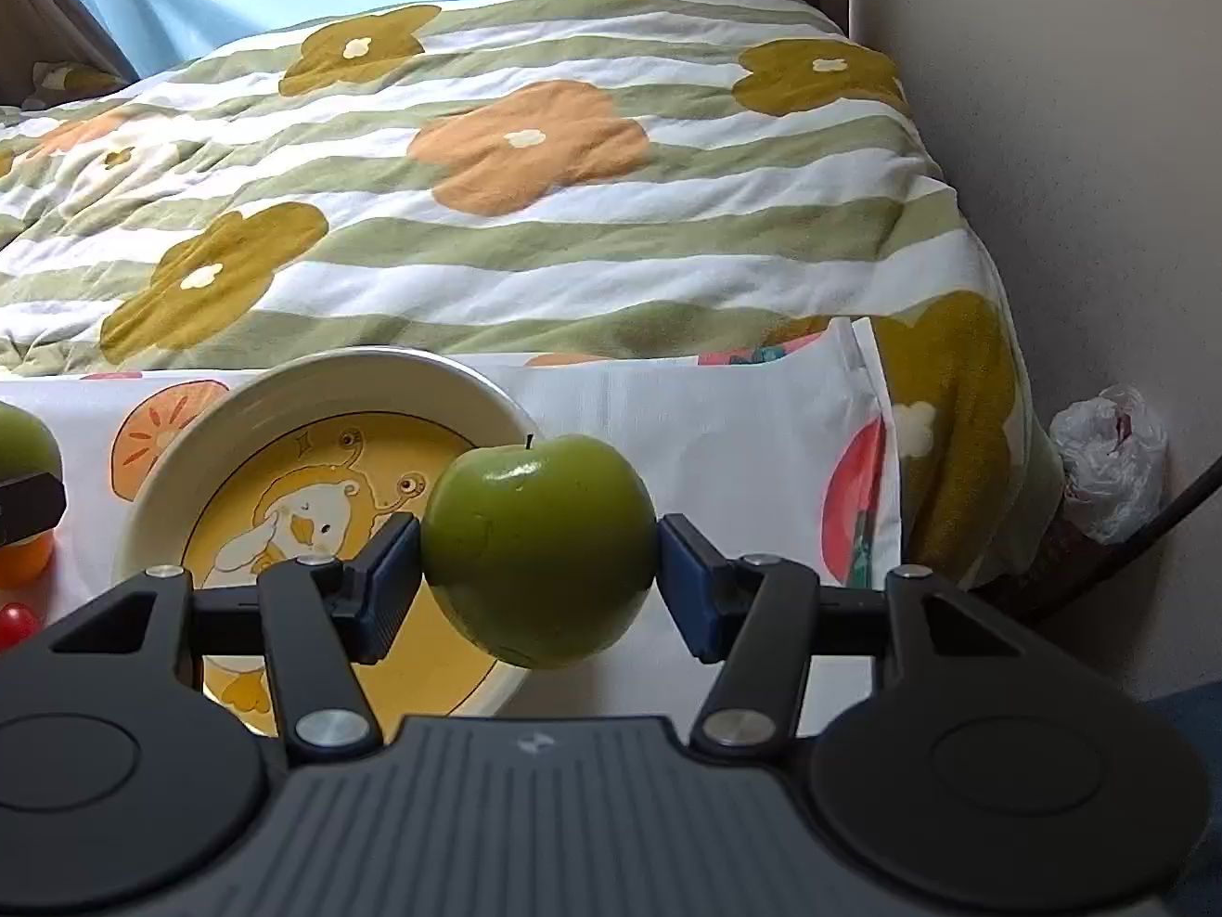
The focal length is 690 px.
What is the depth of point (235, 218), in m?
0.799
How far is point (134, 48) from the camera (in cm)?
143.4
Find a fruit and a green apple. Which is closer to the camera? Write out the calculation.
Fruit: at (15, 620), depth: about 25.5 cm
Green apple: at (541, 536), depth: about 12.2 cm
Depths: 12.2 < 25.5
Closer: green apple
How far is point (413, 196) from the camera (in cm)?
75.7
